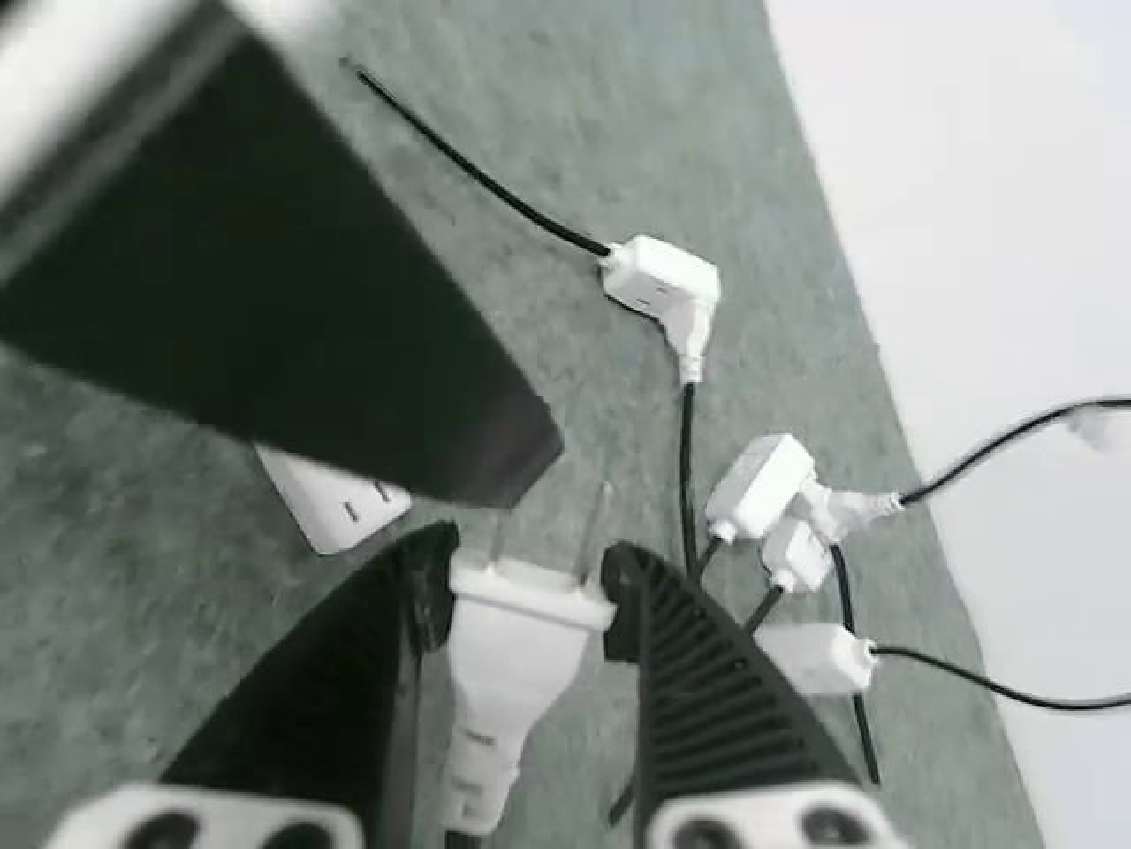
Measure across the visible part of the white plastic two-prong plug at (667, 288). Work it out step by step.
Physical size ≈ 5.7 cm
Opposite edges: (628, 242), (709, 337)
Size in the image = √((709 - 628)² + (337 - 242)²) = 125 px
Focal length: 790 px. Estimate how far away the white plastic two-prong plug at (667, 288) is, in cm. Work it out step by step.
Depth = focal length · physical size / size in the image = 790 · 5.7 / 125 = 36.0 cm
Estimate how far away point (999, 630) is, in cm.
48.2
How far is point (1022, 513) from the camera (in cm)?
45.9
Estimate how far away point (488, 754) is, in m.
0.12
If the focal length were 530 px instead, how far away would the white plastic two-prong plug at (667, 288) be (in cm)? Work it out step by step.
Depth = focal length · physical size / size in the image = 530 · 5.7 / 125 = 24.2 cm
